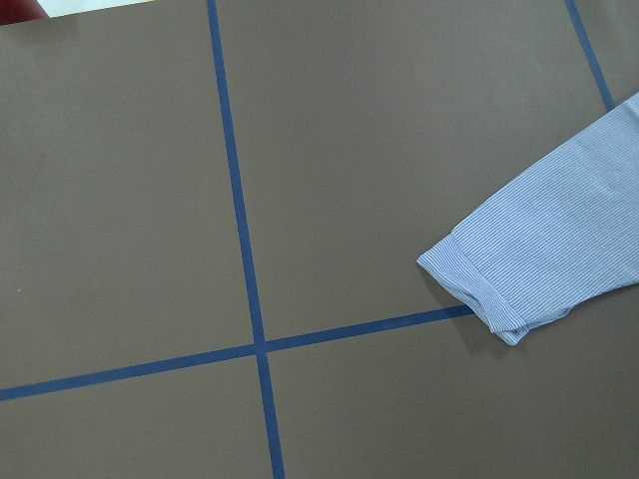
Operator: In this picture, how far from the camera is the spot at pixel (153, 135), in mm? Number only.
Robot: 477
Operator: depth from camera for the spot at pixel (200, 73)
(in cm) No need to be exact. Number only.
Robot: 49
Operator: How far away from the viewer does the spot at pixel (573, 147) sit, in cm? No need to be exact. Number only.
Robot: 47
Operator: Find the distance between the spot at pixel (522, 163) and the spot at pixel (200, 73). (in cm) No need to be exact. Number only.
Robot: 35
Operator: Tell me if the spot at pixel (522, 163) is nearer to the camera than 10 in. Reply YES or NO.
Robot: NO.
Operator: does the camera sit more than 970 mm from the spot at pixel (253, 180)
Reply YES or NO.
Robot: NO.
